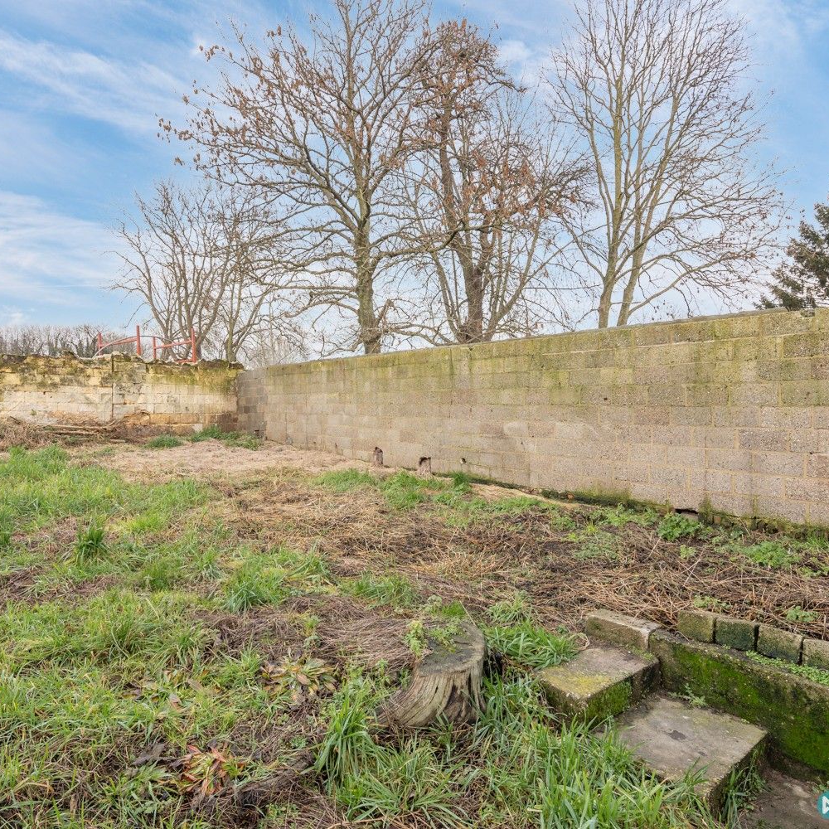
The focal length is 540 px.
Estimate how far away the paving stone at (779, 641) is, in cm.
210.9
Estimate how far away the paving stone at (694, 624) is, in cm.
230.3
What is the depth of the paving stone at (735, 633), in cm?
220.3
